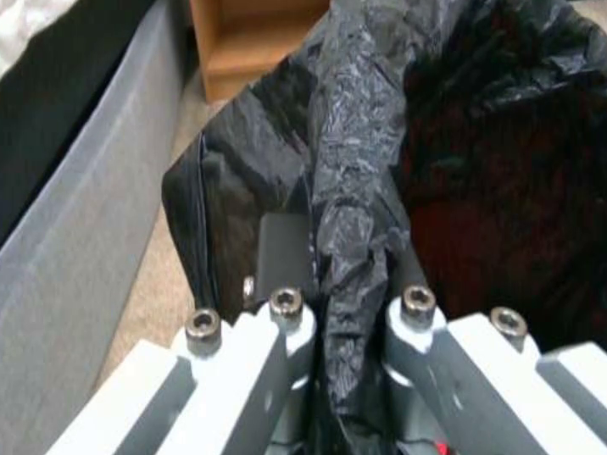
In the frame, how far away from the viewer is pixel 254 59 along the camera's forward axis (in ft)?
3.30

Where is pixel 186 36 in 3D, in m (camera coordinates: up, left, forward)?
(0.400, 0.327, 1.119)

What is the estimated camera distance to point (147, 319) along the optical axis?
2.009 feet

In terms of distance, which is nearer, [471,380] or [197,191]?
[471,380]

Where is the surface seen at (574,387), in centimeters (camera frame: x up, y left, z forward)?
(-2.1, -4.7, 7.4)

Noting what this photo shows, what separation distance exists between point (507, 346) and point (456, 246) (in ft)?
0.47

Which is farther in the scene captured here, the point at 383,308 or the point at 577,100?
the point at 577,100

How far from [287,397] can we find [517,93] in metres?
0.15

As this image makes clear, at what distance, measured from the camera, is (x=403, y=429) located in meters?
0.10

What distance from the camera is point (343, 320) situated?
9.1cm

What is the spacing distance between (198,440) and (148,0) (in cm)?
97.5

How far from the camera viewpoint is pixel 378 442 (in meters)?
0.09

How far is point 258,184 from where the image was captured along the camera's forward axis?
14.9 cm

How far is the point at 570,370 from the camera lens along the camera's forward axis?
0.247 ft

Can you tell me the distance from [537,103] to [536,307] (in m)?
0.09

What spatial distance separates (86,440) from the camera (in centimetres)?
6.6

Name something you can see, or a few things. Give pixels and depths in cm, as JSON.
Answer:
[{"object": "crinkly black bag", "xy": [526, 156], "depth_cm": 19.5}]

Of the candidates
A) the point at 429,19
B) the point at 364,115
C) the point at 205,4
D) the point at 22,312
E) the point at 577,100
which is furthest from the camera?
the point at 205,4
